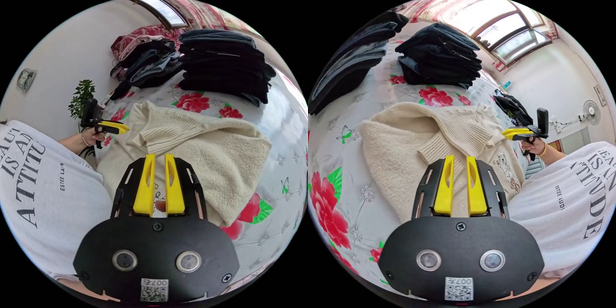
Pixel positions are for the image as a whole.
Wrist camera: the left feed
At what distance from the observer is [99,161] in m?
0.615

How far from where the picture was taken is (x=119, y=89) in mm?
960

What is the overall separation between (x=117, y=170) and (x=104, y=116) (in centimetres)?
96.9

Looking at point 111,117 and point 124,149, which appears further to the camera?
point 111,117

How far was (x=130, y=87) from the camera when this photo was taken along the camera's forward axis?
932 millimetres

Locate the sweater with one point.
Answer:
(218, 151)

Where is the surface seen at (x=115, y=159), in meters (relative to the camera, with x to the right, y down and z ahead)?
(-0.216, 0.013, 0.491)

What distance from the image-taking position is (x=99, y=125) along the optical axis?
10.52 inches

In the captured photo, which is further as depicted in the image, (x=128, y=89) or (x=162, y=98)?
(x=128, y=89)

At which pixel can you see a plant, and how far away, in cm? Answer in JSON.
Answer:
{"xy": [81, 96], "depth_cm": 72.7}

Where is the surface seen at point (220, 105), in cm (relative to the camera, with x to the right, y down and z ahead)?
(29.5, -22.2, 28.7)

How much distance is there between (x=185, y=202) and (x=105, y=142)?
76.1 cm

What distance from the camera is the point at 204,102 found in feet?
1.109

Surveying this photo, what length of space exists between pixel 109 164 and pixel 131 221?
524 millimetres

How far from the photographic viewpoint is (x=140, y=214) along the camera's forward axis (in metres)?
0.059

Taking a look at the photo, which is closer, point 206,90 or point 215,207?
point 215,207

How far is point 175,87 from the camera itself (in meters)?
0.483

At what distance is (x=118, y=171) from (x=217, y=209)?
1.444ft

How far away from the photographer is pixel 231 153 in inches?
8.10
